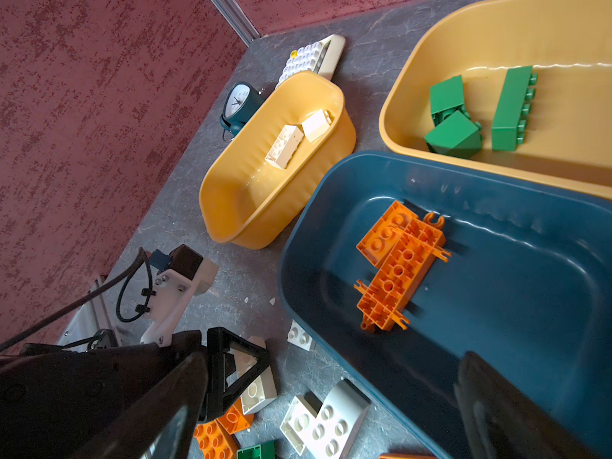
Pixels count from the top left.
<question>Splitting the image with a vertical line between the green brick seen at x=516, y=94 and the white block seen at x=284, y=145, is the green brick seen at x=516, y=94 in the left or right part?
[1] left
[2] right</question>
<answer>2</answer>
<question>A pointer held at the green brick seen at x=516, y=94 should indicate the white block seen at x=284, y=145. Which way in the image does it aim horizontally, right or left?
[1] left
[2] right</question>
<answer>1</answer>
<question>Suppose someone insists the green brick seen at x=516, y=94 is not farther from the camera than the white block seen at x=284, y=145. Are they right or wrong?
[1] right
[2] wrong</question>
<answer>1</answer>
